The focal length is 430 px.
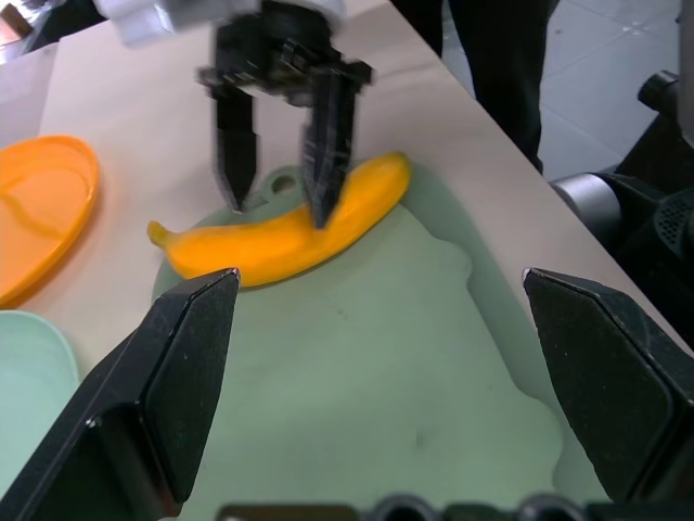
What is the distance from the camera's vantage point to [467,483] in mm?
176

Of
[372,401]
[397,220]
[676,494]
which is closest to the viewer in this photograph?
[676,494]

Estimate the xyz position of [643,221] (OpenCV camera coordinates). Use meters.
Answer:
(0.249, -0.034, 0.355)

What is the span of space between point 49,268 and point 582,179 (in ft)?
1.449

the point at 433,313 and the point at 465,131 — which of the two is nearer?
the point at 433,313

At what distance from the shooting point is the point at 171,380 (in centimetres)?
6.5

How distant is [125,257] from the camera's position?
301mm

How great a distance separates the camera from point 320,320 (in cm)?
23.4

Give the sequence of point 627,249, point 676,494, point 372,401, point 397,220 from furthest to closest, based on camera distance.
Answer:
point 627,249 > point 397,220 > point 372,401 > point 676,494

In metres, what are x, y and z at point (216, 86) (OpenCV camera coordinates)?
(-0.068, -0.093, 0.226)

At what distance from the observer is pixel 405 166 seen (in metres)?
0.258

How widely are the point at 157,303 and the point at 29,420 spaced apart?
23.8 centimetres

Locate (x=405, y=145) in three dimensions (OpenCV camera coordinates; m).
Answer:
(0.041, -0.081, 0.299)

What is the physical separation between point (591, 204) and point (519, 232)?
6.88 inches

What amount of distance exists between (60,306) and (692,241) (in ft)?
1.450

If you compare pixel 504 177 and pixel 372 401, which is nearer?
pixel 372 401

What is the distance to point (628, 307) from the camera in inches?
2.87

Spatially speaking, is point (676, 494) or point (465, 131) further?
point (465, 131)

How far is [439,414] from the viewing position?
0.193 m

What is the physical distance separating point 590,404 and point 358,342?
151 mm

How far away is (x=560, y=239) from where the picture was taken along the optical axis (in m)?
0.234

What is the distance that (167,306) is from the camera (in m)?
0.075

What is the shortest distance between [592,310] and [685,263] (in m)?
0.295
